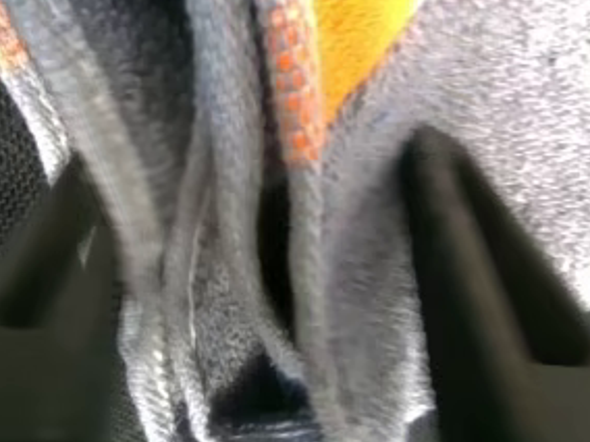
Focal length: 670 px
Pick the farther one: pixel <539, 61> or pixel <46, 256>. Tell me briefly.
Between pixel <539, 61> and pixel <46, 256>, the more distant from the lens is pixel <539, 61>.

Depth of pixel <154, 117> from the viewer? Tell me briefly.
From where the picture was taken, pixel <154, 117> is about 9.1 cm away.

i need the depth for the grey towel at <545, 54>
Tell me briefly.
The distance from the camera to the grey towel at <545, 54> is 12.8 cm.

